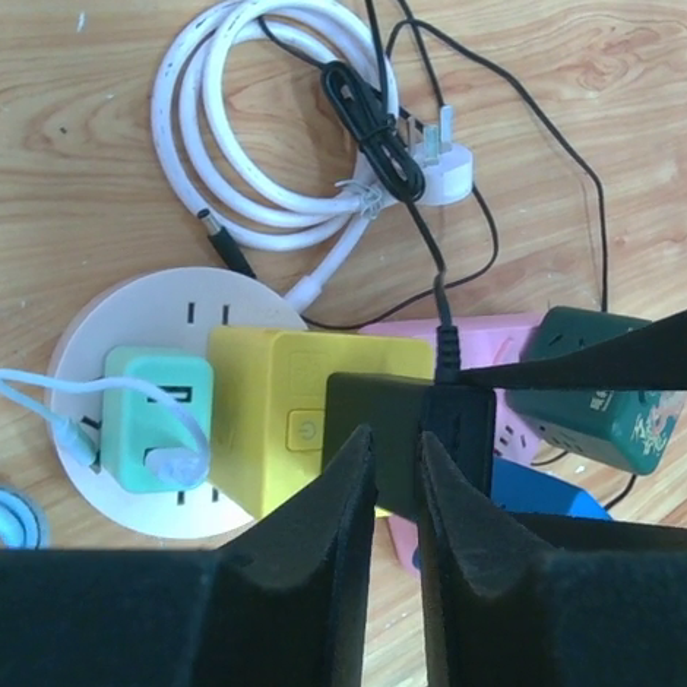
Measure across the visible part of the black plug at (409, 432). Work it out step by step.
Actual size ≈ 3.4 cm
Endpoints: (403, 516), (413, 379)
Size in the image = √((413 - 403)² + (516 - 379)²) = 137 px
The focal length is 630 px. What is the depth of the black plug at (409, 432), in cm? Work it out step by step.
Depth = focal length × actual size / size in the image = 630 × 3.4 / 137 = 15.6 cm
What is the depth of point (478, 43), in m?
0.322
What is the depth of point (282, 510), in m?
0.092
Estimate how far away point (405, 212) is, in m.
0.305
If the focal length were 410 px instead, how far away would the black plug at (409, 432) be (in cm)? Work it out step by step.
Depth = focal length × actual size / size in the image = 410 × 3.4 / 137 = 10.2 cm
